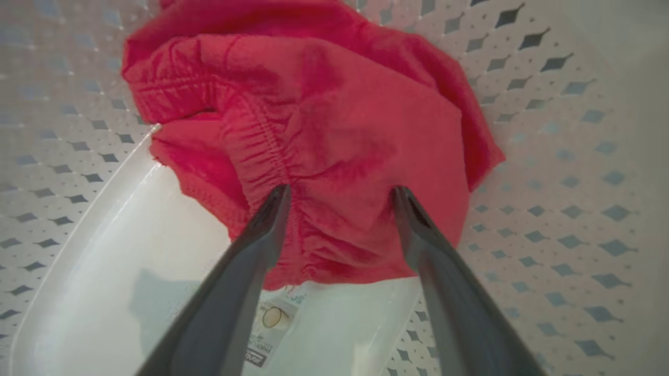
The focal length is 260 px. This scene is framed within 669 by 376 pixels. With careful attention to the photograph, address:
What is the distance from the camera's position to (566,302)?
0.106 meters

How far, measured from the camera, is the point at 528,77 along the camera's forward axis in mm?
104

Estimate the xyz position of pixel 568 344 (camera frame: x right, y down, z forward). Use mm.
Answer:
(97, 68, 99)

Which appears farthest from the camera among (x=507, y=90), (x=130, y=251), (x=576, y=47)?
(x=130, y=251)

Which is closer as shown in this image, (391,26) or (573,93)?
(573,93)

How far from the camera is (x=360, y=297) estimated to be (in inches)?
6.95

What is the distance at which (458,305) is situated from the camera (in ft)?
0.206

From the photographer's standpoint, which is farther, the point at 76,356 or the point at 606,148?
the point at 76,356

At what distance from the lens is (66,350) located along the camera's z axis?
0.127 m

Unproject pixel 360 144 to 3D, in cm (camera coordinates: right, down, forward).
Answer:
(1.1, -1.4, 10.1)

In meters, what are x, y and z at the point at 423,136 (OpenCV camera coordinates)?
(0.039, -0.019, 0.112)

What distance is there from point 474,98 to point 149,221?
187mm

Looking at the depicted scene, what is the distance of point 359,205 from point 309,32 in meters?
0.083

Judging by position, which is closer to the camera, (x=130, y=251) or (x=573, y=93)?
(x=573, y=93)

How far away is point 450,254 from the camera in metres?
0.074

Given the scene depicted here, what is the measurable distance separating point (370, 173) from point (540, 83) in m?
0.080

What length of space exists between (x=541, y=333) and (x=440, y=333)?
0.274 feet

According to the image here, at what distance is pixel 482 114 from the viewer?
0.126 metres

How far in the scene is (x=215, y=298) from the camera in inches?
2.41

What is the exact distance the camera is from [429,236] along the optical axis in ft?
0.264

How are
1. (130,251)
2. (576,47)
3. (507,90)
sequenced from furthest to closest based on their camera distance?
(130,251), (507,90), (576,47)

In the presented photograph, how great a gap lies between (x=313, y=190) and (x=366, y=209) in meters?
0.023

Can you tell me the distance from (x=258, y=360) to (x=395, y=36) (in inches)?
8.02
